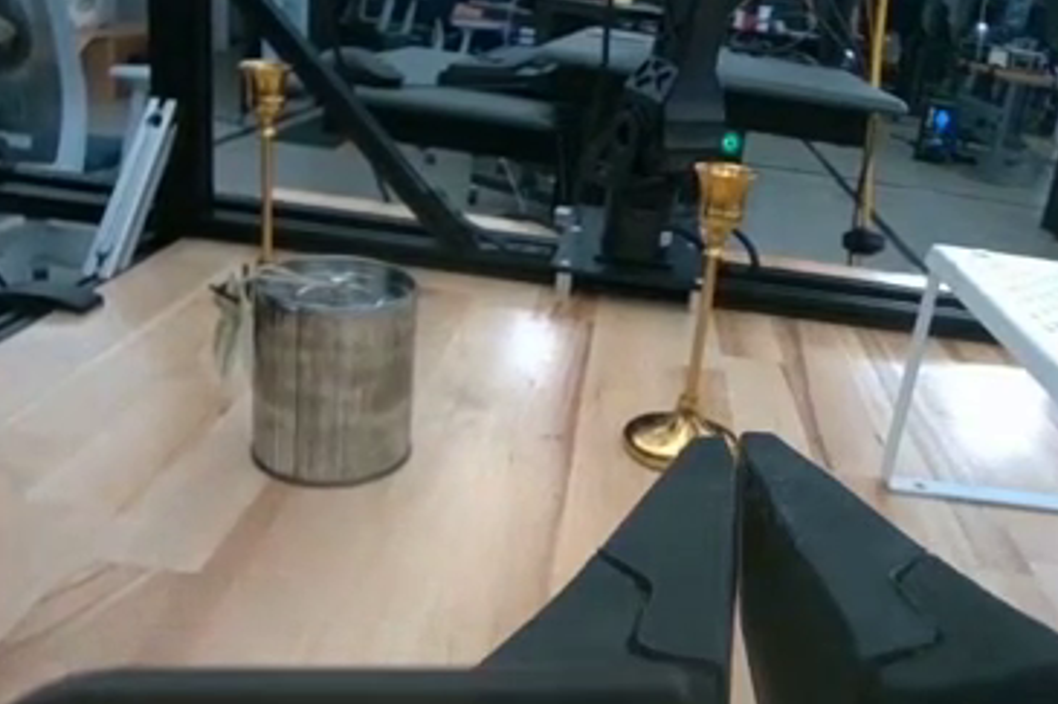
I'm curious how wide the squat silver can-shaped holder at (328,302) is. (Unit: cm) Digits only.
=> 7.2
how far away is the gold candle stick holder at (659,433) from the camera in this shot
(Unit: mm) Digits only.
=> 528
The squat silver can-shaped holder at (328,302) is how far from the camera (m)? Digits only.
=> 0.425
